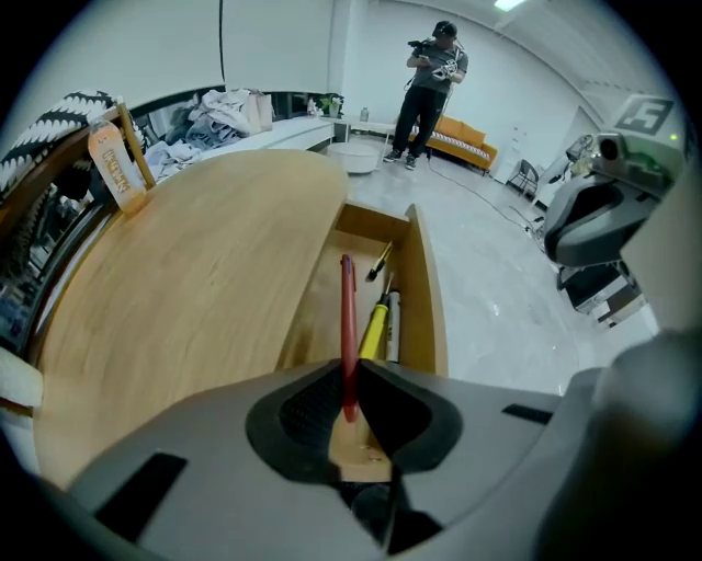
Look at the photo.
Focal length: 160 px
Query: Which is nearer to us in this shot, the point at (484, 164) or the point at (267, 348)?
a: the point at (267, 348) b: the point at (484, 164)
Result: a: the point at (267, 348)
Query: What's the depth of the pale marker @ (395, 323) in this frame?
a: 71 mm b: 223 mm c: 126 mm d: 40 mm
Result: b: 223 mm
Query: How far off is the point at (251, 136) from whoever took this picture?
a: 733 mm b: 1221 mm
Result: a: 733 mm
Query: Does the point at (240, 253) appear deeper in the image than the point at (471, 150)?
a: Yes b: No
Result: b: No
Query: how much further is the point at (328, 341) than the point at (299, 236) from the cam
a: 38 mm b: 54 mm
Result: b: 54 mm
